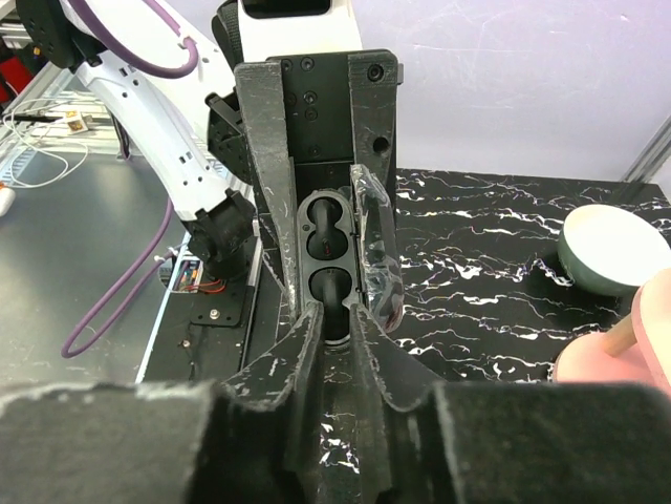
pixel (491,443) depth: 36 millimeters
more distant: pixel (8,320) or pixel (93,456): Pixel (8,320)
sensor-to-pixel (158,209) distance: 707 millimeters
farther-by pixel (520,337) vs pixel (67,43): 196 millimeters
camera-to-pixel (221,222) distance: 511 millimeters
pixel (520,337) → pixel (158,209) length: 617 millimeters
